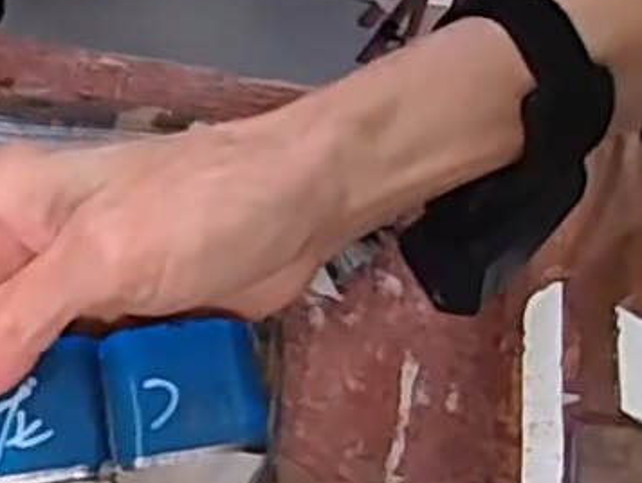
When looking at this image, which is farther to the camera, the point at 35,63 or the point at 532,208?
the point at 35,63

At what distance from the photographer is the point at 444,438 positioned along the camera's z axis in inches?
16.23

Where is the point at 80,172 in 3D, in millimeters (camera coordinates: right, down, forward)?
(-57, -17, 273)

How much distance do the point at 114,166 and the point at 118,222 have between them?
0.017 metres

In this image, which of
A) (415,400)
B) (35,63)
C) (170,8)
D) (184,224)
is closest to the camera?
(184,224)

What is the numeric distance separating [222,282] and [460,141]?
0.090 m

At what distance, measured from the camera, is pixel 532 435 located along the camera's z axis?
0.439 metres

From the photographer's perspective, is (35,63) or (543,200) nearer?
(543,200)

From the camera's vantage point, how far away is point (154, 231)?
265 millimetres

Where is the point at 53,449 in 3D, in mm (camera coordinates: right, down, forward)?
(-64, 49, 274)

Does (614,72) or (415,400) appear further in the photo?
(415,400)

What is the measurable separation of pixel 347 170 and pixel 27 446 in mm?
105

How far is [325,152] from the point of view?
294 mm

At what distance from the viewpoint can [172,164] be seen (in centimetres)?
27.7

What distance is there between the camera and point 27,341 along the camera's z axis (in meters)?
0.266

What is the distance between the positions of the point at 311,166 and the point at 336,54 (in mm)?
1437

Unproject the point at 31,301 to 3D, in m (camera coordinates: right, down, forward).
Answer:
(-0.066, 0.014, 0.263)

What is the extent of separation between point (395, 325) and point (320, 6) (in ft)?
4.313

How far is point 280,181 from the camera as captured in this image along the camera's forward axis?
280 mm

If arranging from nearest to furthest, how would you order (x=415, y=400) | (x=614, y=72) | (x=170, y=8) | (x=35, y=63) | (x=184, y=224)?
(x=184, y=224)
(x=614, y=72)
(x=415, y=400)
(x=35, y=63)
(x=170, y=8)

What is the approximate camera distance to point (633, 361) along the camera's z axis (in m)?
0.449

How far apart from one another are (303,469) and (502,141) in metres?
0.145

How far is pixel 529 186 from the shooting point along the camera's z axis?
0.362 metres
